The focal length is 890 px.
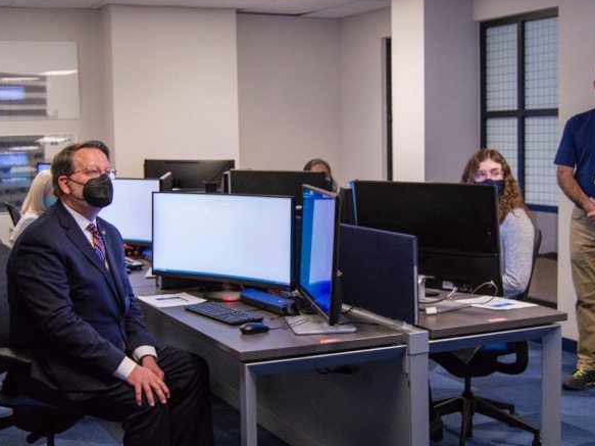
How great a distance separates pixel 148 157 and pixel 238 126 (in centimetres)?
91

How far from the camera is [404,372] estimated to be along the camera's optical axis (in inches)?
117

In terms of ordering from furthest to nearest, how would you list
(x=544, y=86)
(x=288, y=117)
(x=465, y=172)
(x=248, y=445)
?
(x=288, y=117) → (x=544, y=86) → (x=465, y=172) → (x=248, y=445)

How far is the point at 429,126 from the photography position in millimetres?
6196

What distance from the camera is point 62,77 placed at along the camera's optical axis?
23.1 ft

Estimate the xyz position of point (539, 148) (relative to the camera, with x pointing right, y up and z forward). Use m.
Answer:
(1.66, 0.51, 6.08)

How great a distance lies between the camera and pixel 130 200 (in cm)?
477

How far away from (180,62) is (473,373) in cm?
418

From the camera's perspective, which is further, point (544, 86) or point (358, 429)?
point (544, 86)

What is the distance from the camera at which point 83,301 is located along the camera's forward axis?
2.91 meters

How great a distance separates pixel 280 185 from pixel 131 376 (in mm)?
1601

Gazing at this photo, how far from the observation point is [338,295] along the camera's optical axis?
294 centimetres

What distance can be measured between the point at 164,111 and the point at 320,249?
424 centimetres

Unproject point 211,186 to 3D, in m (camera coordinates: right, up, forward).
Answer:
(-0.44, 0.19, 4.59)

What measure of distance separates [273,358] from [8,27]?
499 cm

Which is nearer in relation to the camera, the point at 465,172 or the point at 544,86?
the point at 465,172

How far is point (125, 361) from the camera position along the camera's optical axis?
2.86 metres

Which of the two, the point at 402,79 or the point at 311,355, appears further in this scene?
the point at 402,79

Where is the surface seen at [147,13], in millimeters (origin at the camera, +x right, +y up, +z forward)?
(-1155, 1610, 6850)

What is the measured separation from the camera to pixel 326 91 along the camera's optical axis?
318 inches

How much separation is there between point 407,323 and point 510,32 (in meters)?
3.75

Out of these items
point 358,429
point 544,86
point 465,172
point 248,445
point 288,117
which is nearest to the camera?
point 248,445

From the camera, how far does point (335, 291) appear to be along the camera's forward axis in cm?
292
